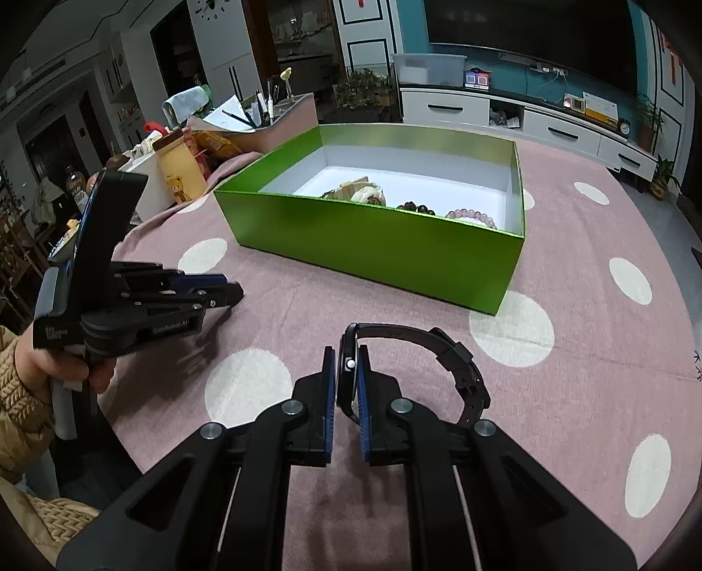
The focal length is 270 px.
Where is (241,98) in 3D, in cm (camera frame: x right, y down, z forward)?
(-111.9, -197.8, 220.8)

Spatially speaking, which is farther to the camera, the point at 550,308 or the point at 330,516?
the point at 550,308

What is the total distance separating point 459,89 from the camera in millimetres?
1278

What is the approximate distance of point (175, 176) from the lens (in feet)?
1.241

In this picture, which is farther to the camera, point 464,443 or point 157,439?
point 157,439

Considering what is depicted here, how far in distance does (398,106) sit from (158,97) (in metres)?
3.179

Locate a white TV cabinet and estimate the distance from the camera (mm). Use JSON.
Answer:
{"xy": [527, 119], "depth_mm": 1190}

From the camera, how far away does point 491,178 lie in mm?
285

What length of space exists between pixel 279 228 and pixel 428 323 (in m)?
0.148

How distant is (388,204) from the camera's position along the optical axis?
11.68 inches

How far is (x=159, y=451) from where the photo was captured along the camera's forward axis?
138mm

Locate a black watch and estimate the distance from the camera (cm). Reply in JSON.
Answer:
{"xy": [443, 347], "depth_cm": 12.2}

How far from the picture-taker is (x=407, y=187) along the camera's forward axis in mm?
316

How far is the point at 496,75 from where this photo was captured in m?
1.263

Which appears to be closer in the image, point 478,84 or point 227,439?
point 227,439

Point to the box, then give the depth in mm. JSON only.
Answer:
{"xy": [373, 237], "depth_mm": 185}

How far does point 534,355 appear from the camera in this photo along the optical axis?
152 millimetres

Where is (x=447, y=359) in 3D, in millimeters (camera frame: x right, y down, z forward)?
(50, 37, 124)

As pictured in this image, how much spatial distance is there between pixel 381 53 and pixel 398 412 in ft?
7.478

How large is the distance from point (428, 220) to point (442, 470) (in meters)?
0.134
